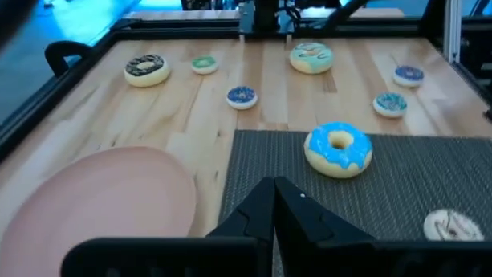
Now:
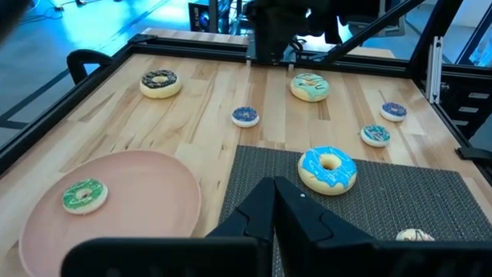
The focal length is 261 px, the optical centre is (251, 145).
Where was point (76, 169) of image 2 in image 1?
[56, 174]
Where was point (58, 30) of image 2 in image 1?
[50, 27]
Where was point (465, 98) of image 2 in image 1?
[488, 53]
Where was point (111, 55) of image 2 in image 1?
[92, 45]
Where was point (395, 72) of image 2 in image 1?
[406, 32]
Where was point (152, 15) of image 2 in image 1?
[144, 1]
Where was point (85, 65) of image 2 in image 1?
[65, 58]
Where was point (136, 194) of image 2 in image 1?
[125, 196]
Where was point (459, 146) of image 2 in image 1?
[488, 108]
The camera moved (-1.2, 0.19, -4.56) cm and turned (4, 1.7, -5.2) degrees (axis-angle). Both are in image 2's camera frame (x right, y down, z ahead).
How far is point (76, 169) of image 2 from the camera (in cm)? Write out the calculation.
In image 1: (56, 174)
Lens distortion: small
With the camera's turn undone = (56, 174) rotated by (-4, -1.7, 5.2) degrees = (39, 175)
Shift in x = 39 − 76 = -37 px
Pixels from centre = 39 − 251 = -212 px
Depth = (focal length × move right − pixels from centre × move ahead) / shift = (261 × (-1.2) − (-212) × (-4.56)) / (-37) = (-313.2 − 966.72) / (-37) = -1279.92 / (-37) = 34.6 cm
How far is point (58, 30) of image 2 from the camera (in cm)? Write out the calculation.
In image 1: (50, 27)
Lens distortion: small
With the camera's turn undone = (50, 27) rotated by (-4, -1.7, 5.2) degrees = (55, 28)
Shift in x = 55 − 58 = -3 px, too small to triangulate
Depth ≈ 312.3 cm
